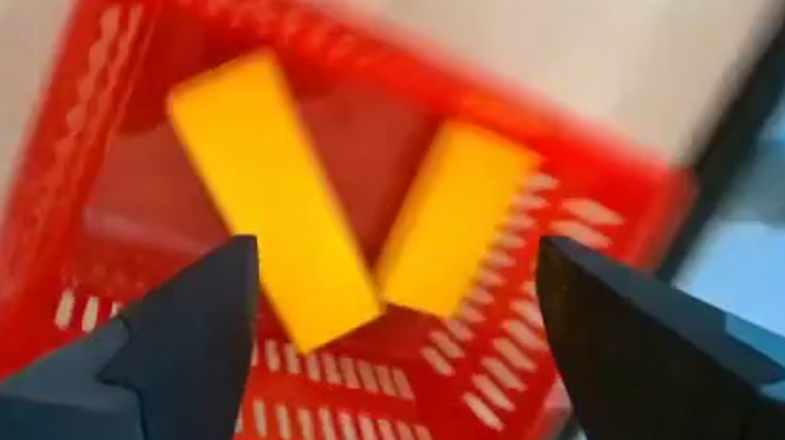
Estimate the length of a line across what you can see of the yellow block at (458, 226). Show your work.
True size ≈ 3.0 cm
Opposite edges: (407, 199), (491, 243)
Apparent size = √((491 − 407)² + (243 − 199)²) = 95 px
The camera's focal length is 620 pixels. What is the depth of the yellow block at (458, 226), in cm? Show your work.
Distance from the camera = focal length × true size / apparent size = 620 × 3.0 / 95 = 19.6 cm
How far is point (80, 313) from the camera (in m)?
0.181
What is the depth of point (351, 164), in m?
0.205
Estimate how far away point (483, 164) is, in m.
0.190
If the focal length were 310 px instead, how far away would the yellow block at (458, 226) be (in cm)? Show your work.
Distance from the camera = focal length × true size / apparent size = 310 × 3.0 / 95 = 9.8 cm
